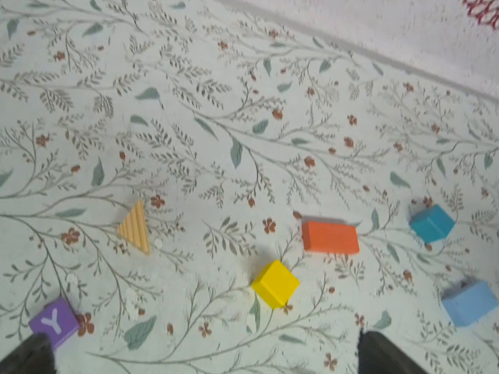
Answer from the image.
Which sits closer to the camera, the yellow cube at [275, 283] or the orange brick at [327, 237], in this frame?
yellow cube
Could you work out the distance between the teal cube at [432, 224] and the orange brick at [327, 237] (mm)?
138
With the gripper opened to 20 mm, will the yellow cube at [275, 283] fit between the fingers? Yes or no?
no
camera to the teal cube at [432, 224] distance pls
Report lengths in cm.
38.4
